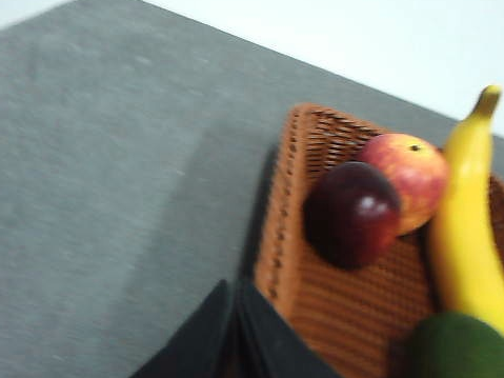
how about the avocado, up or down from the gripper axis in the gripper cam? Format: JSON
=> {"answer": "down"}
Still short of the red-yellow apple after the jaws advance 36 cm straight ahead? Format: JSON
=> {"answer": false}
What's the lateral misalignment of the dark red-purple fruit relative to the jaws (centimeters)? Format: JSON Positive means right.
=> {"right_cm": 7.3}
How far am I from the banana, measured at the fingertips (centimeters)? Format: JSON
=> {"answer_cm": 26.5}
How far should I advance the hand so its fingertips are level with the dark red-purple fruit (centimeters)? Format: JSON
=> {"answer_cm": 16.5}
